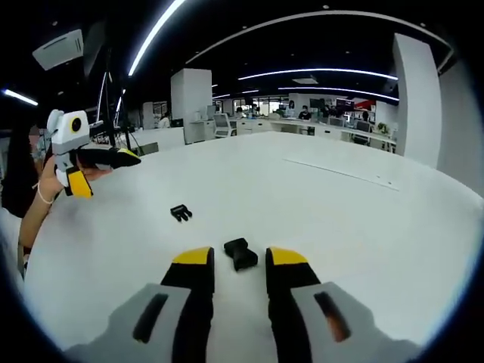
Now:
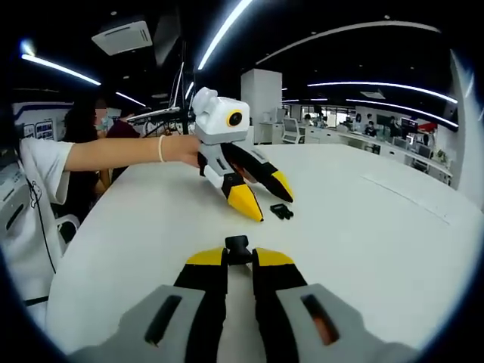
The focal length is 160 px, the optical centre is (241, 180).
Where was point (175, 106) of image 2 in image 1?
[99, 119]
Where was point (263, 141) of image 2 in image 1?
[196, 140]
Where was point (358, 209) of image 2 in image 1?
[274, 196]
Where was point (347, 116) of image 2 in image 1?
[280, 104]
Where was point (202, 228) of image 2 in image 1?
[111, 242]
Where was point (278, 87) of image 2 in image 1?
[208, 84]
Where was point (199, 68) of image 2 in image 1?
[129, 74]
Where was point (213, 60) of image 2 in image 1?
[143, 64]
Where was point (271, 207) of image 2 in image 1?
[171, 211]
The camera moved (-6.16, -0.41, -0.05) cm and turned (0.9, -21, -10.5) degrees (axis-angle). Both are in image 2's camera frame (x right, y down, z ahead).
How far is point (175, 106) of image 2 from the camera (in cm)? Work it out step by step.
In image 1: (99, 119)
Lens distortion: too large to triangulate
Depth by eye ≈ 68.0 cm
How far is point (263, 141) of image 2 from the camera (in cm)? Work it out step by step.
In image 1: (196, 140)
Lens distortion: small
Without the rotation = (196, 140) rotated by (-0.9, 21, 10.5) degrees = (263, 142)
Parallax in y = 142 - 141 = 1 px, too small to triangulate
Depth by eye ≈ 449.0 cm
